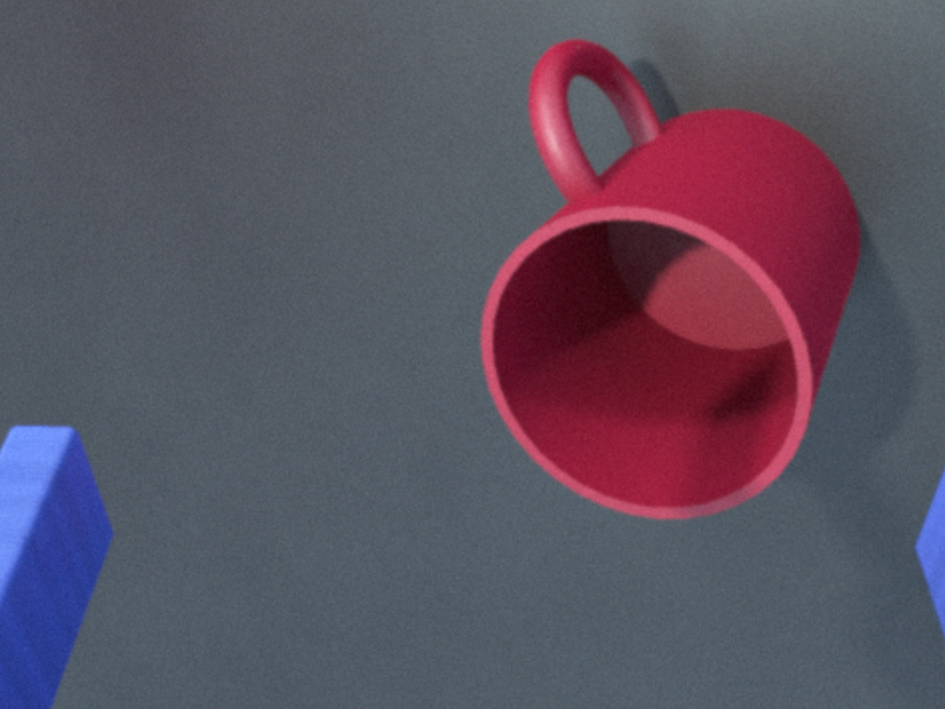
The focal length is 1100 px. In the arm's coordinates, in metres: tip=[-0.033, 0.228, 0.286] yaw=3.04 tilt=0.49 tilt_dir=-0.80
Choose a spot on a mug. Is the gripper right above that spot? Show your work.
Mug: pixel (659, 311)
Spot straight below the gripper: (815, 75)
Error right in the picture ≈ -0.041 m
Error up in the picture ≈ -0.082 m
Picture right, in the arm's axes = (cos(yaw), sin(yaw)) = (cos(3.04), sin(3.04)) = (-0.995, 0.101)
Picture up, in the arm's axes = (-sin(yaw), cos(yaw)) = (-0.101, -0.995)
Move = error right × picture right + error up × picture up = -0.041 × (-0.995, 0.101) + (-0.082) × (-0.101, -0.995) = (0.049, 0.077) m
Goal = tip + move = (-0.033, 0.228) + (0.049, 0.077) = (0.016, 0.305) m
Distance to move = √(0.049² + 0.077²) = 0.091 m
Lined up (within 0.02 m)? 0.091 ≥ 0.02, so no
